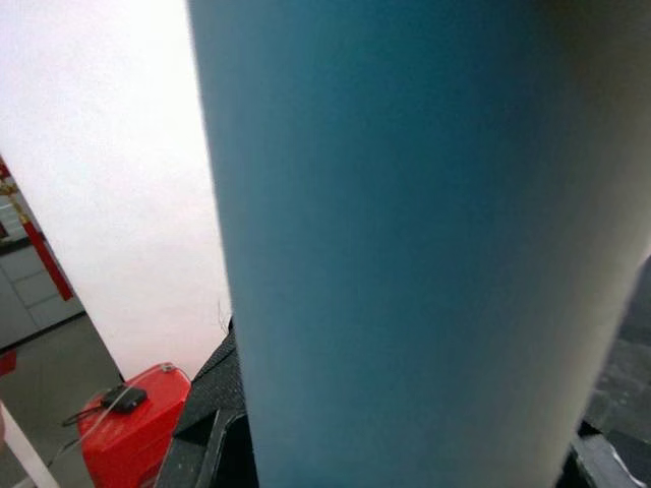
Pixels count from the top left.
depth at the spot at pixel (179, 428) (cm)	7
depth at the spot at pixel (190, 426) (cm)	7
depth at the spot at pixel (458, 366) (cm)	5
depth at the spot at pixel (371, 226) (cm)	4
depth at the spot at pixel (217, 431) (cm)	6
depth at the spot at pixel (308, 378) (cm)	6
